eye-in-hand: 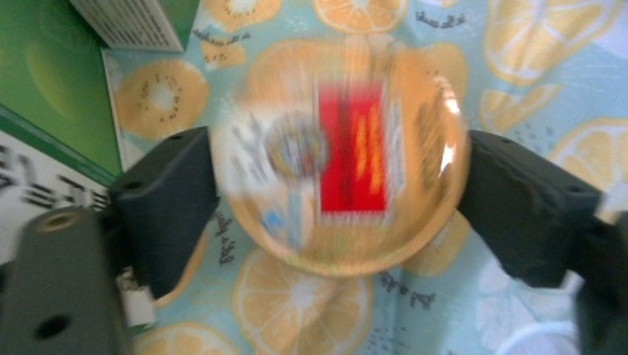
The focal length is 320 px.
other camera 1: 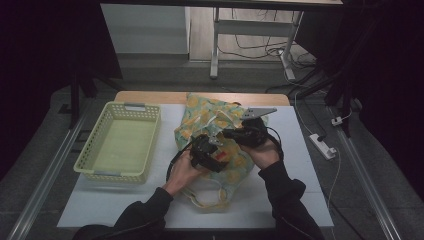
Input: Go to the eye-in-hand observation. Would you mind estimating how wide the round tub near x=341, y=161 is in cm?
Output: 6.1 centimetres
